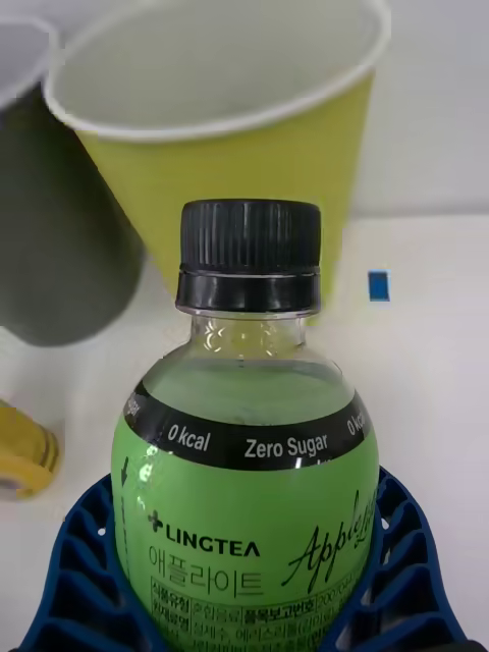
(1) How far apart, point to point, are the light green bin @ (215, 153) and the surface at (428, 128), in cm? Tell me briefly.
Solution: The Euclidean distance from the light green bin @ (215, 153) to the surface at (428, 128) measures 28.8 centimeters.
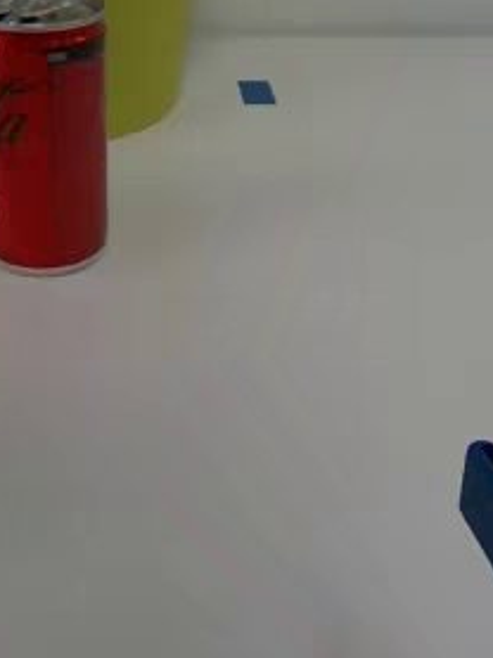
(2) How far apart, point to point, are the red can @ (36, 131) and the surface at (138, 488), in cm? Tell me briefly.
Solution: The Euclidean distance from the red can @ (36, 131) to the surface at (138, 488) measures 13.5 centimeters.
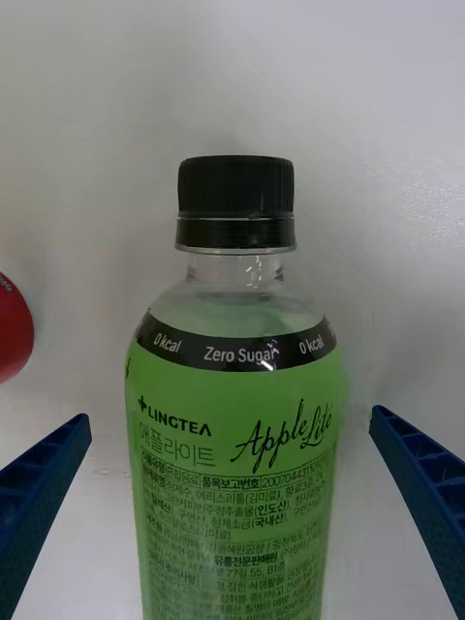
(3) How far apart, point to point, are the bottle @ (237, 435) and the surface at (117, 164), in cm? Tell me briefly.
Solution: The Euclidean distance from the bottle @ (237, 435) to the surface at (117, 164) measures 10.4 centimeters.
